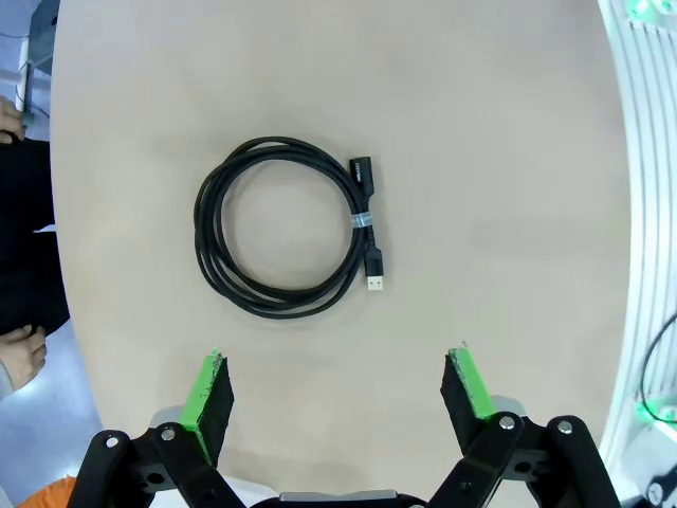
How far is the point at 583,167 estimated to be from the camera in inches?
11.29

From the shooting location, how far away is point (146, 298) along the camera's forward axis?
349 millimetres

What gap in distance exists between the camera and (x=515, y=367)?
323 millimetres

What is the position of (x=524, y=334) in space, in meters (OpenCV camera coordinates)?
(0.170, 0.067, 0.317)

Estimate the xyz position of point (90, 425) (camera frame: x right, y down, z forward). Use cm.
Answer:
(-122.9, 82.1, 150.7)

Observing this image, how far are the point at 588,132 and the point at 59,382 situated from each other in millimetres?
2131

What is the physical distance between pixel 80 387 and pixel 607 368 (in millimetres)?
1950

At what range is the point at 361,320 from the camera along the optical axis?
0.330 metres

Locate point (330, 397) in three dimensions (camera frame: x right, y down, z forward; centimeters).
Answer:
(-0.6, 12.8, 34.6)

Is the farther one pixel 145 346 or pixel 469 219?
pixel 145 346

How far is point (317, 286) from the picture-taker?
319 mm

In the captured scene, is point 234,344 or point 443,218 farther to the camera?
point 234,344

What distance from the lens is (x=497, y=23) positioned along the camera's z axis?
0.273 metres

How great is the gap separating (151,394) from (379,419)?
0.244 m

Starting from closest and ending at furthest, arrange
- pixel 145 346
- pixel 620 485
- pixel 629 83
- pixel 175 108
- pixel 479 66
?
pixel 479 66 < pixel 175 108 < pixel 145 346 < pixel 629 83 < pixel 620 485

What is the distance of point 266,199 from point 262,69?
11.6 centimetres

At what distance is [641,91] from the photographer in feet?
1.269

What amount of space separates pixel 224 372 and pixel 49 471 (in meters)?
2.671

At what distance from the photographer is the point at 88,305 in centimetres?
35.9

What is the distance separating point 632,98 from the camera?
0.391 meters

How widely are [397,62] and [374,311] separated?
0.214m

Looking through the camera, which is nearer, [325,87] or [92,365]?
[325,87]

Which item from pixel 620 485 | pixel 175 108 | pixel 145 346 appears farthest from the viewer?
pixel 620 485
